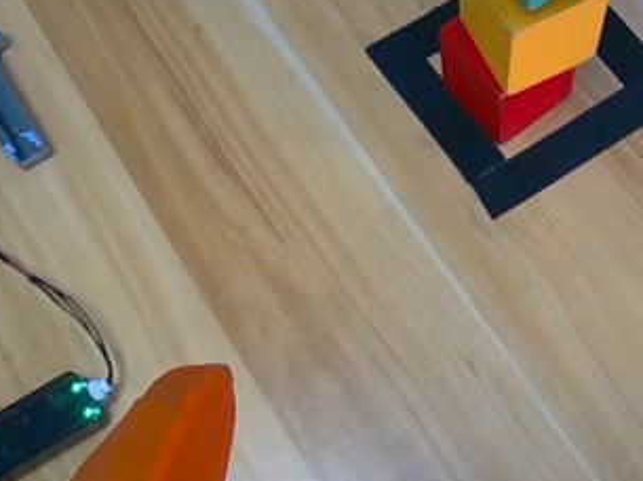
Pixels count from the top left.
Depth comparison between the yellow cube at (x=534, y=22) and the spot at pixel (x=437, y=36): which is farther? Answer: The spot at pixel (x=437, y=36).
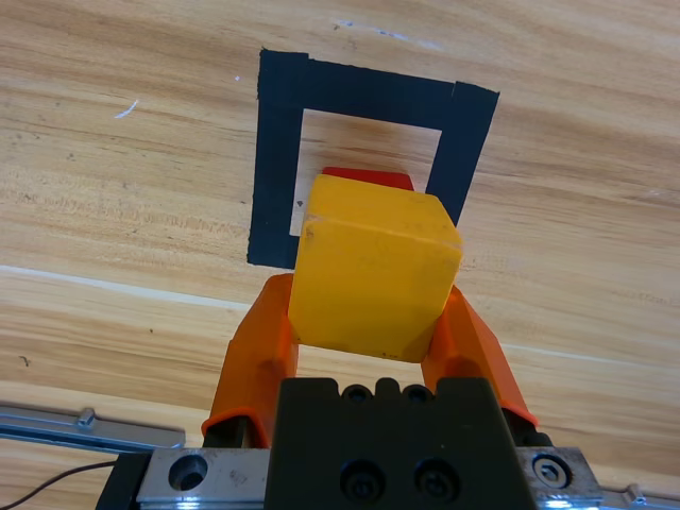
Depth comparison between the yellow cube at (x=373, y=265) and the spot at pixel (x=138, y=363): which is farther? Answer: The spot at pixel (x=138, y=363).
